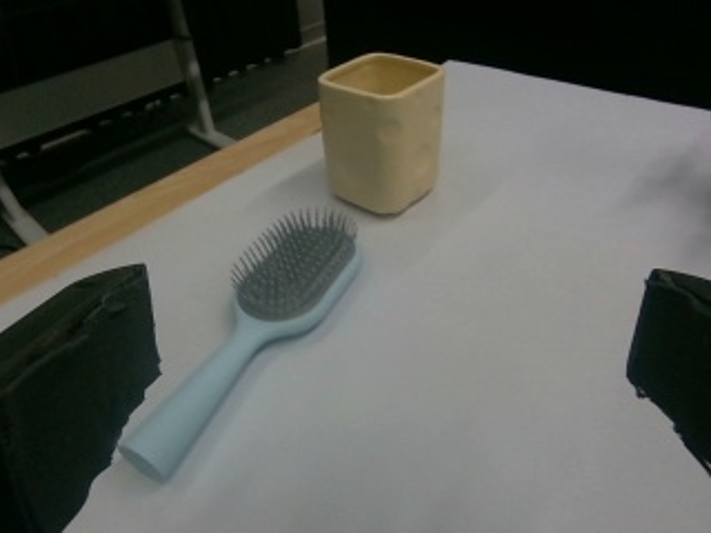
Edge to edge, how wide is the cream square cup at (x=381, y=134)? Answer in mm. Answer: About 100 millimetres across.
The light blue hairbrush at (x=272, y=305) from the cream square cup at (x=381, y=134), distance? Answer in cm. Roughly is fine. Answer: approx 16 centimetres
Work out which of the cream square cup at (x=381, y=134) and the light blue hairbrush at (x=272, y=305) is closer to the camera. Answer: Looks like the light blue hairbrush.
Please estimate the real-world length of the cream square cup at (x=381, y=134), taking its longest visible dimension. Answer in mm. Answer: It's about 140 millimetres long.
